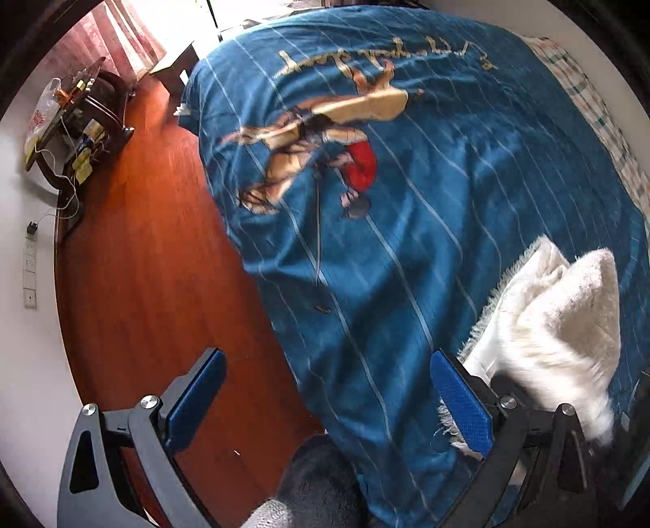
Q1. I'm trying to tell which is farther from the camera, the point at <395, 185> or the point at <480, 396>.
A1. The point at <395, 185>

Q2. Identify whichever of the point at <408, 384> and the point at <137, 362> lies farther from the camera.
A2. The point at <137, 362>

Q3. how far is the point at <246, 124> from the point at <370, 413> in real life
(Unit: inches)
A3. 14.5 inches

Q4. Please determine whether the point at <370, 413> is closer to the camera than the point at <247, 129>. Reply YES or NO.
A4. YES

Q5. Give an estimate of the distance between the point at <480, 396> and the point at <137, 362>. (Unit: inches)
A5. 39.3 inches

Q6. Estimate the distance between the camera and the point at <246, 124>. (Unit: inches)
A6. 10.6 inches

